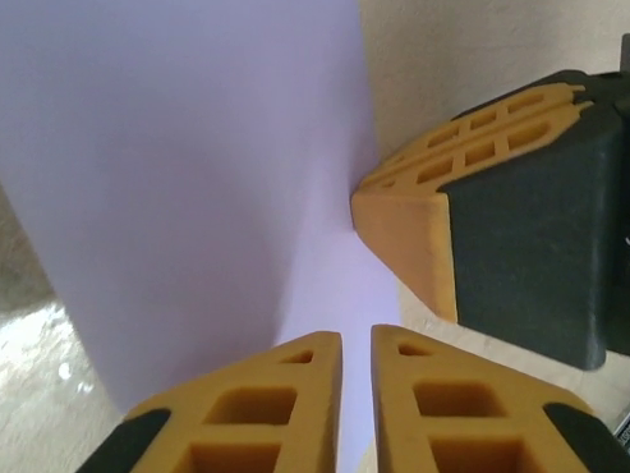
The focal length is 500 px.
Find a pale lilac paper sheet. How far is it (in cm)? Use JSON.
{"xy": [155, 56], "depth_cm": 9.7}
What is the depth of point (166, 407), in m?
0.065
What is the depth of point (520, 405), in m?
0.062
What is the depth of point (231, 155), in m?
0.114
